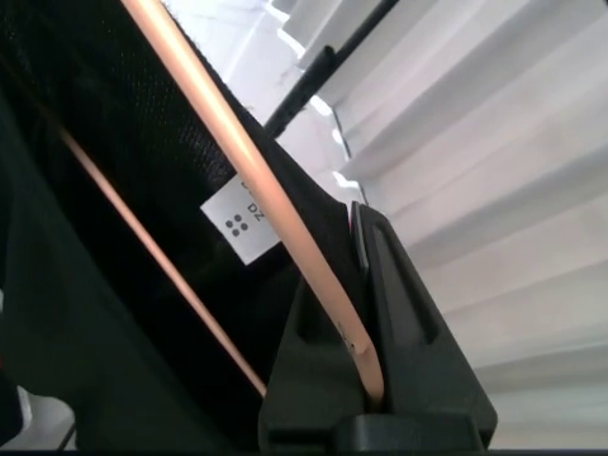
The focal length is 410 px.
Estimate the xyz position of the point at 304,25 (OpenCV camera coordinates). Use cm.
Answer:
(0.3, -85.0, 172.7)

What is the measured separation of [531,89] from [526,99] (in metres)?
0.028

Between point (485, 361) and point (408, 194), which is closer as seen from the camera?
point (485, 361)

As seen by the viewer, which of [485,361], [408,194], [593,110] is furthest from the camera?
[408,194]

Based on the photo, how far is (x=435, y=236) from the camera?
1.394 metres

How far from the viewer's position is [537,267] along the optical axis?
1145 mm

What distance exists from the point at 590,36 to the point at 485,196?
1.603 ft

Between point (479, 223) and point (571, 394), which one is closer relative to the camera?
point (571, 394)

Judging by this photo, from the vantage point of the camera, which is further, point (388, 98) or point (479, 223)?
point (388, 98)

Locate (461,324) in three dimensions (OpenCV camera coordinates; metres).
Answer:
(0.532, 0.327, 1.370)

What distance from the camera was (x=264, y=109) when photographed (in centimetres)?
158.1

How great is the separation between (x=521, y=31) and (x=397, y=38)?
0.466 meters

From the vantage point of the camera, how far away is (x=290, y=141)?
1.594 m

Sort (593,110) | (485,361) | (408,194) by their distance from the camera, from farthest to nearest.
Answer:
(408,194) → (485,361) → (593,110)

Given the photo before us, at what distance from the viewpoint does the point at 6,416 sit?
0.702 meters

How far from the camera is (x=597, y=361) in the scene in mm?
998

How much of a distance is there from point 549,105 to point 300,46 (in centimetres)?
106.6

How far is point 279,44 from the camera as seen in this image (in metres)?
1.753

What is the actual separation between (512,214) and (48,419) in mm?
1211

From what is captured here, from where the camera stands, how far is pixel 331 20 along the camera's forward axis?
1578 mm

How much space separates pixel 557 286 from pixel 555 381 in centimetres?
25.3

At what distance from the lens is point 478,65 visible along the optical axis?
1.202 meters

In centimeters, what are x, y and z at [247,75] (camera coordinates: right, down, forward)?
(-22.0, -59.7, 161.4)
